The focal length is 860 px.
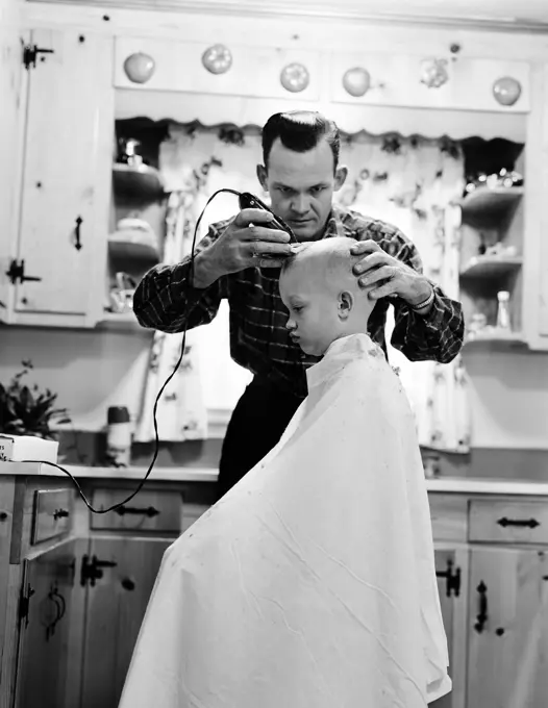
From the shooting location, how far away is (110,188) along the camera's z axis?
304 centimetres

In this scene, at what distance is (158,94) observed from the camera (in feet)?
10.00

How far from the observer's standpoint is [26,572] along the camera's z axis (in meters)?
1.84

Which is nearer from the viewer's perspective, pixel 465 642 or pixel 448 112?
pixel 465 642

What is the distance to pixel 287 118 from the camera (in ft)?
5.80

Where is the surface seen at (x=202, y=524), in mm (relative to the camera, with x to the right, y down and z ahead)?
(-111, 264, 1341)

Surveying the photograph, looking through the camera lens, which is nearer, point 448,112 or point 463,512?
point 463,512

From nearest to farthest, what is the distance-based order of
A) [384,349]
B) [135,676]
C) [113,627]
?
[135,676] → [384,349] → [113,627]

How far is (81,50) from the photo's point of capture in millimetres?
3041

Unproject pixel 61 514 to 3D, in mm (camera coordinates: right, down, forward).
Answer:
(-563, 427, 2293)

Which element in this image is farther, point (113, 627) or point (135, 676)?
point (113, 627)

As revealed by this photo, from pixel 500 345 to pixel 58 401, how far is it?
1683 mm

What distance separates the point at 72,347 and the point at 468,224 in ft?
5.20

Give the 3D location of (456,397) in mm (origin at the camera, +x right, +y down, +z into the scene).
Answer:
(671, 159, 3170)

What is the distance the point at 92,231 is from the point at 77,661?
1.41m

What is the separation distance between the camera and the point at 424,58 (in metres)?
3.07

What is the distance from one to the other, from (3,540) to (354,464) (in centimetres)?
78

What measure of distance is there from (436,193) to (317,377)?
1936mm

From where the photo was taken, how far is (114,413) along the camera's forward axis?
3.00m

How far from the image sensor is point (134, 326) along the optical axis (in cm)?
316

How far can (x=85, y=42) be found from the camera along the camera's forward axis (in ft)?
9.98

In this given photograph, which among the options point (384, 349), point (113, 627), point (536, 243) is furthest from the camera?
point (536, 243)

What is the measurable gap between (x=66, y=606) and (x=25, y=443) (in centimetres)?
79
